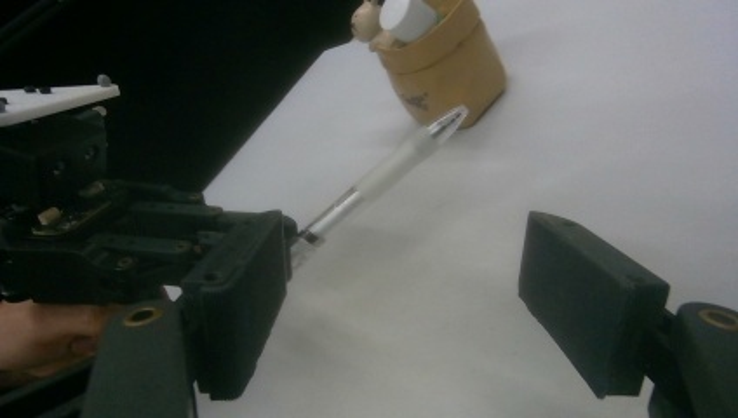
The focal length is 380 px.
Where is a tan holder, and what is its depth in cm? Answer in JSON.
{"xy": [444, 70], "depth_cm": 24.8}
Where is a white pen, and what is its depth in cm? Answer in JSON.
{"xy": [427, 140], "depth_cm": 14.7}
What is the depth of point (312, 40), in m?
1.284
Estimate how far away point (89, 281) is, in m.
0.156
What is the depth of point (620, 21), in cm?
25.7
